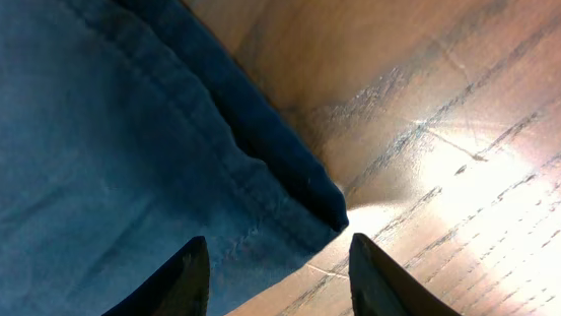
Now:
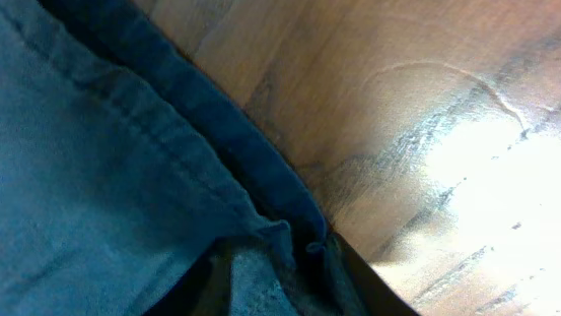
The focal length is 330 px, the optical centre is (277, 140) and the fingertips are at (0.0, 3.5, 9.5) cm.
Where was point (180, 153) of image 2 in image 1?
[177, 94]
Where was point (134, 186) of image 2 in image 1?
[132, 124]
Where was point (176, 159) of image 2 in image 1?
[173, 98]
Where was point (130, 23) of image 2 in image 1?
out of view
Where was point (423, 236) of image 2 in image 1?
[383, 178]
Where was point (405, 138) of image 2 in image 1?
[371, 88]
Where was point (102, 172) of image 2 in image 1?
[104, 110]
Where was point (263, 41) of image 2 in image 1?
out of view
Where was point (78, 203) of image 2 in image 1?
[77, 140]
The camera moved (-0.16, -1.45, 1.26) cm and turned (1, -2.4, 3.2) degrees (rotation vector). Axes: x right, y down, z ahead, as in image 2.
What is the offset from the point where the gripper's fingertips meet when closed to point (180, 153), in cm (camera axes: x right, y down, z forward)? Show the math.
In image 1: (177, 94)
Lens distortion: small
Without the rotation = (177, 94) rotated by (-1, 2.4, -3.2) degrees = (190, 106)
Disparity in y = 106 - 153 = -47 px
Pixels from centre = 106 - 140 = -34 px
Depth = (focal length × move down - pixels from centre × move ahead) / disparity = (330 × (-1.45) - (-34) × 1.26) / (-47) = (-478.5 - (-42.84)) / (-47) = -435.66 / (-47) = 9.3 cm
Right of the camera = (x - centre x) × depth / focal length = (180 - 277) × 9.3 / 330 = -2.7 cm
Down from the camera = (y - centre y) × depth / focal length = (153 - 140) × 9.3 / 330 = 0.4 cm
Offset = (right, down, depth) - fingertips = (-2.7, 0.4, 9.3) - (0.0, 3.5, 9.5) = (-2.7, -3.1, -0.2) cm
Would the fingertips close on that exact spot? no
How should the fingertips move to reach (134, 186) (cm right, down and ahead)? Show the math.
In image 1: (132, 124)
Lens distortion: small
Without the rotation = (132, 124) rotated by (-1, 2.4, -3.2) degrees = (148, 138)
Disparity in y = 138 - 186 = -48 px
Pixels from centre = 138 - 140 = -2 px
Depth = (focal length × move down - pixels from centre × move ahead) / disparity = (330 × (-1.45) - (-2) × 1.26) / (-48) = (-478.5 - (-2.52)) / (-48) = -475.98 / (-48) = 9.9 cm
Right of the camera = (x - centre x) × depth / focal length = (134 - 277) × 9.9 / 330 = -4.3 cm
Down from the camera = (y - centre y) × depth / focal length = (186 - 140) × 9.9 / 330 = 1.4 cm
Offset = (right, down, depth) - fingertips = (-4.3, 1.4, 9.9) - (0.0, 3.5, 9.5) = (-4.3, -2.1, 0.4) cm
Would the fingertips close on that exact spot? maybe
